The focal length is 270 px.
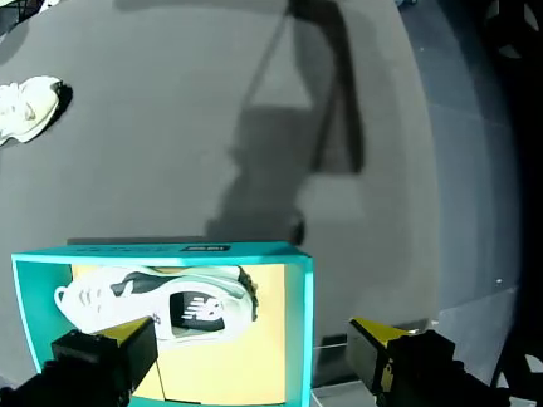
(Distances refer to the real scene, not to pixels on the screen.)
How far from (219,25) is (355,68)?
0.250 metres

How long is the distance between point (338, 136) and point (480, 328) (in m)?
1.791

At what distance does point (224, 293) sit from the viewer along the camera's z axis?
28.4 centimetres

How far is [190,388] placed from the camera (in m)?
0.348

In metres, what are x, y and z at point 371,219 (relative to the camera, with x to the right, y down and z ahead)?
(0.157, 0.023, 0.398)

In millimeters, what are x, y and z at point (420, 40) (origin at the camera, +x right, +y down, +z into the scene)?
(951, -1066, 1275)

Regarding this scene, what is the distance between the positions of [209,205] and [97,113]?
263mm

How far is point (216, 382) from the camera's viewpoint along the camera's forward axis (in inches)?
13.94

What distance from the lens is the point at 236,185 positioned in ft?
1.253

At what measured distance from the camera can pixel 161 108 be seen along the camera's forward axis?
0.378 m

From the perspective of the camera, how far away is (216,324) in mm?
310

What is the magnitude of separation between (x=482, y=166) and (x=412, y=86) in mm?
1348

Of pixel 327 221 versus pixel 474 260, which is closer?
pixel 327 221

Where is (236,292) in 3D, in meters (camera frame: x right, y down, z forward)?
(-0.040, 0.103, 0.297)

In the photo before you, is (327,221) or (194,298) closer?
(194,298)

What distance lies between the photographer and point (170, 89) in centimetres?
38.1

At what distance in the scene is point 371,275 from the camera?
394 millimetres

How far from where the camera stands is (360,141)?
0.404 meters

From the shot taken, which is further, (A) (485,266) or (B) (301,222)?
(A) (485,266)

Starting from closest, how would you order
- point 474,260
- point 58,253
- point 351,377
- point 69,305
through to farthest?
point 58,253 → point 69,305 → point 351,377 → point 474,260

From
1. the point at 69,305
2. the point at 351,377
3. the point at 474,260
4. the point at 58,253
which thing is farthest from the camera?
the point at 474,260

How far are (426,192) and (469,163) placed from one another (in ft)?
4.152

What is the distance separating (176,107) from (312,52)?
9.67 inches
